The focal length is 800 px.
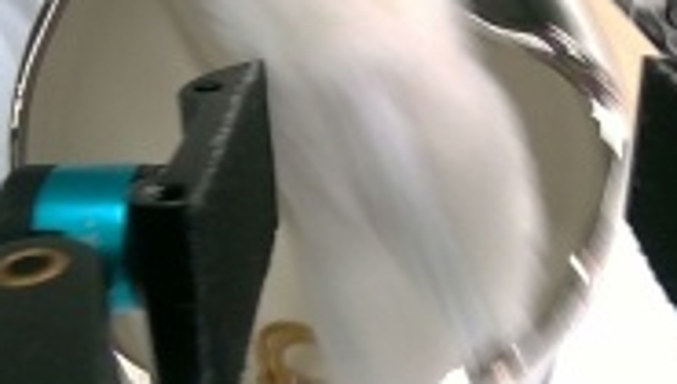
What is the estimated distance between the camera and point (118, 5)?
0.596 ft

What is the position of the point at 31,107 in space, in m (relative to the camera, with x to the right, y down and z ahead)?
(-0.064, -0.018, 0.170)

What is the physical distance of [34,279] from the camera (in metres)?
0.072

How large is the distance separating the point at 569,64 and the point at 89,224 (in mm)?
107

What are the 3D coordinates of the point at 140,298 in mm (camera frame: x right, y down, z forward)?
(-19, 10, 81)

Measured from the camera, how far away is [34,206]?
8.4 cm

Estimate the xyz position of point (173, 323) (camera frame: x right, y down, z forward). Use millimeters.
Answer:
(-16, 13, 79)

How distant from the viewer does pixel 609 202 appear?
0.150 meters

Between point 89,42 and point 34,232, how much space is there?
0.351ft

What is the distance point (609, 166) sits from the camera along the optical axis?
15.3cm

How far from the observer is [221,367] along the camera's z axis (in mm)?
85

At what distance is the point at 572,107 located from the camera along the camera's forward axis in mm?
156

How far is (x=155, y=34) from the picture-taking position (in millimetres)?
190

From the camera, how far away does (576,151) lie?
0.155 metres
